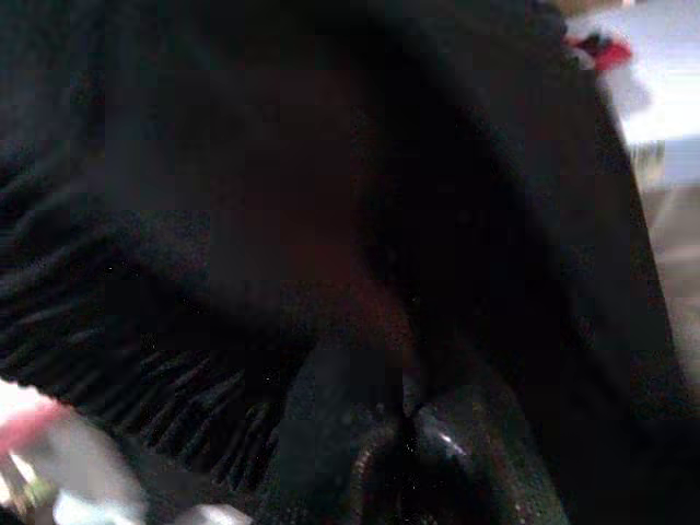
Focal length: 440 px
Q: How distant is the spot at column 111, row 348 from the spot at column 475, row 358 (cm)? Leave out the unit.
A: 7.5
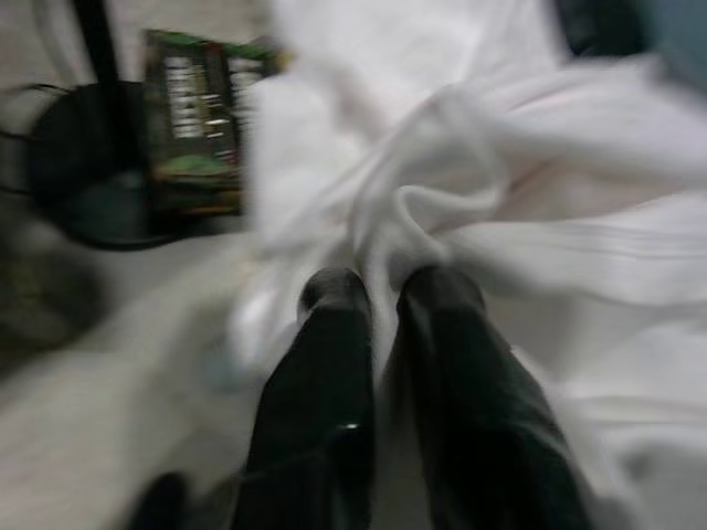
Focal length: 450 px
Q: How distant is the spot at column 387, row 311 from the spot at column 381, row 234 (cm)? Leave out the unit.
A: 1.6
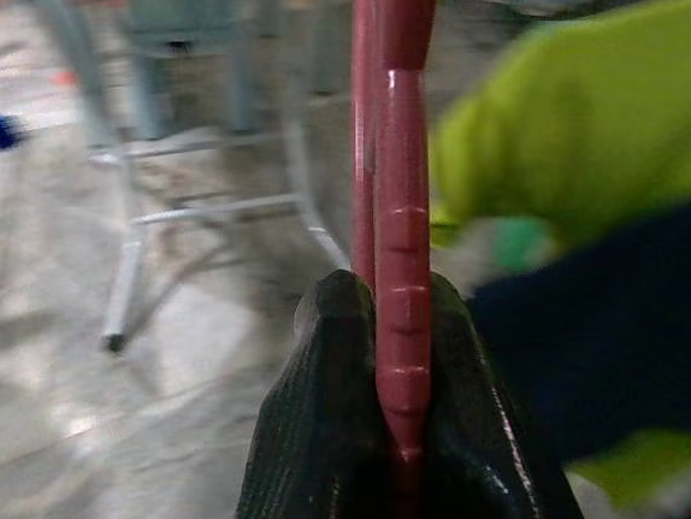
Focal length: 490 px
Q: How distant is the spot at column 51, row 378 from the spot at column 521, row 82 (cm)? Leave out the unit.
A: 91.8
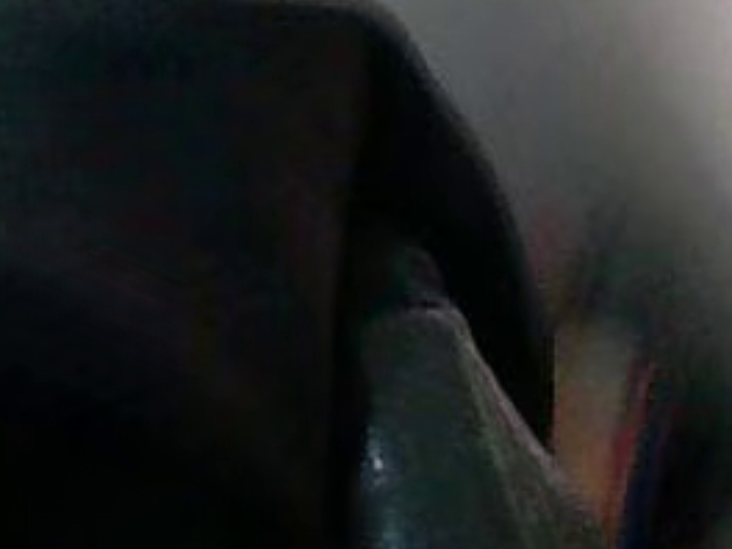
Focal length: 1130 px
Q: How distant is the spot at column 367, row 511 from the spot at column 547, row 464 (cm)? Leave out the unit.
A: 1.3
